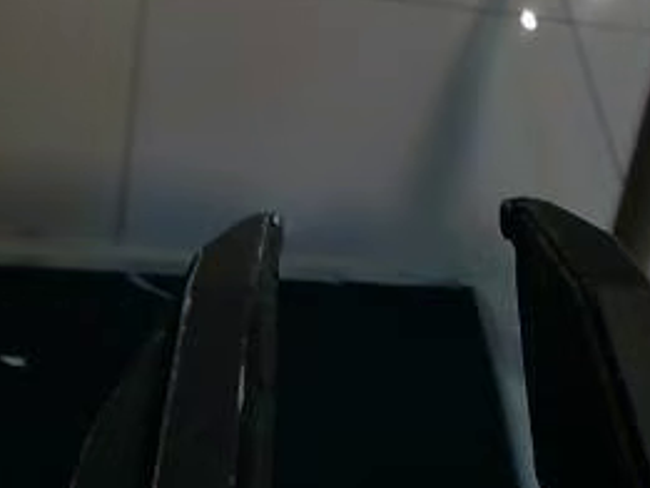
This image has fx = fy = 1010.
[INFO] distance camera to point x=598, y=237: 0.099 metres
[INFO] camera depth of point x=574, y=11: 1.264 metres
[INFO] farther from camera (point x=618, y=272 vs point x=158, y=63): point x=158, y=63
